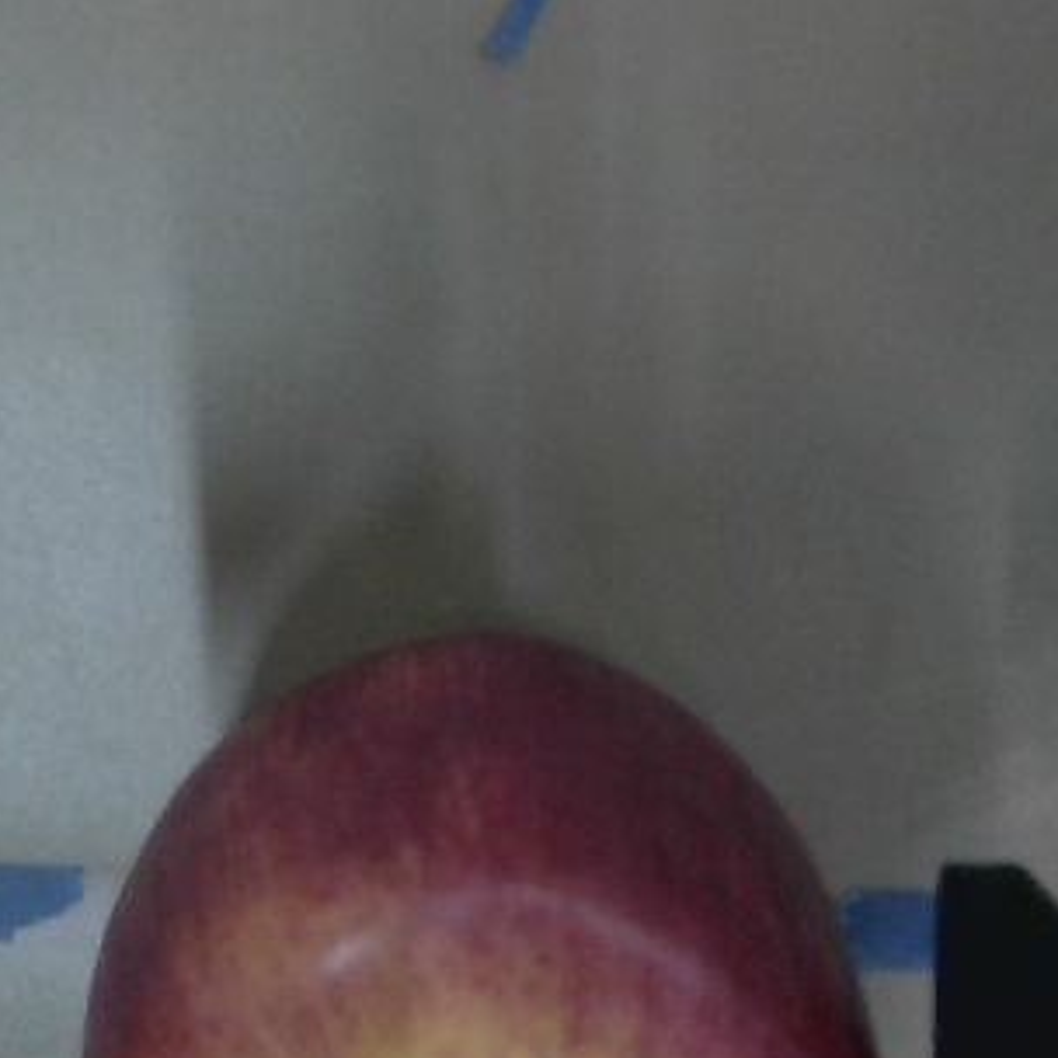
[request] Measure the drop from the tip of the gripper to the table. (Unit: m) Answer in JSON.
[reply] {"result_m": 0.025}
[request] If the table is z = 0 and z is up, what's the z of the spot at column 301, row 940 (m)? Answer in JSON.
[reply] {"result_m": 0.054}
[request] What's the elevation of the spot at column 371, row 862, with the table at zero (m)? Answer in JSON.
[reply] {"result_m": 0.050}
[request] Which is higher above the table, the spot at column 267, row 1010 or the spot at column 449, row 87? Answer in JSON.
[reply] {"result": "spot at column 267, row 1010"}
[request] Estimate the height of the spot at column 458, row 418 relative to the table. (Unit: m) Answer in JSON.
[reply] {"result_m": 0.000}
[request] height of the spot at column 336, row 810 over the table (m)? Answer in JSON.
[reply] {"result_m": 0.044}
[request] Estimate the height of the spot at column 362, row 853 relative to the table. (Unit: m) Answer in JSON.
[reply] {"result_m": 0.049}
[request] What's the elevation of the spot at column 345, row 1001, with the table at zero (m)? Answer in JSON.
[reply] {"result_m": 0.057}
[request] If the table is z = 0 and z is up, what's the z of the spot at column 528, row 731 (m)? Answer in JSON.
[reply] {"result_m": 0.031}
